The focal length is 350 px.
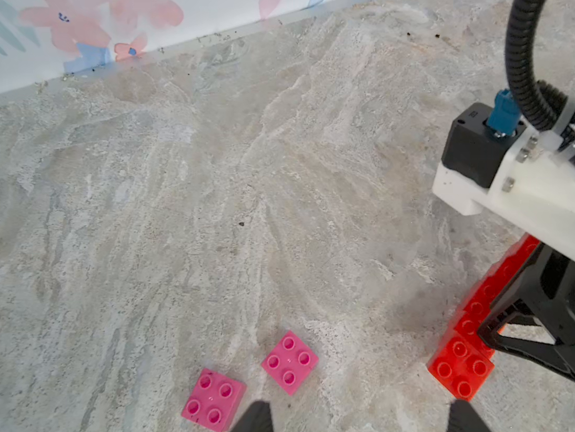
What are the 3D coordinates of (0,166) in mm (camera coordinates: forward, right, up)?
(399, -262, 44)

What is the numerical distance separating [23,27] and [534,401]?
1.891 ft

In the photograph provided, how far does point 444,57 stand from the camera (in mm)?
416

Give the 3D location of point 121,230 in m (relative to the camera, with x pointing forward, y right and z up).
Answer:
(0.356, -0.142, -0.012)

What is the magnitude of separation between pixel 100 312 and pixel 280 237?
15.3cm

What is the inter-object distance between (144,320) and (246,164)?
0.158 metres

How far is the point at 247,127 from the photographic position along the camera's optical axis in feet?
1.292

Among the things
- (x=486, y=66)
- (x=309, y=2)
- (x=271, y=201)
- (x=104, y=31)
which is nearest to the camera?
(x=271, y=201)

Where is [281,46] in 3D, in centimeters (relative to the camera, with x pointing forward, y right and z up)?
(44.1, -0.3, 19.4)

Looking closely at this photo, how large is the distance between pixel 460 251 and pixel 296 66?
0.275 metres

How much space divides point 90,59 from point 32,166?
139 mm

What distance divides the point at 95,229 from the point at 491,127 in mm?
338

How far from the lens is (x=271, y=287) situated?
31.9 cm

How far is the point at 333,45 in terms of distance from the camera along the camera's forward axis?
43.7cm

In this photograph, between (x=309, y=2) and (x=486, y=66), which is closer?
(x=486, y=66)

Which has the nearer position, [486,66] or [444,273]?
[444,273]

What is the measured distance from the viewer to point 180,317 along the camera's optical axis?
1.042 ft

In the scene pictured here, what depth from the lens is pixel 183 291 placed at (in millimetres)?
326

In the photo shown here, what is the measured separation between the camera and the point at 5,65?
1.438 feet

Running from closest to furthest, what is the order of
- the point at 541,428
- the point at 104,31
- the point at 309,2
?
1. the point at 541,428
2. the point at 104,31
3. the point at 309,2

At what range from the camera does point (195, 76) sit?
0.430 m

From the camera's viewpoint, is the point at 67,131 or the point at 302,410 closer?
the point at 302,410

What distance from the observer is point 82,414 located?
0.974 ft
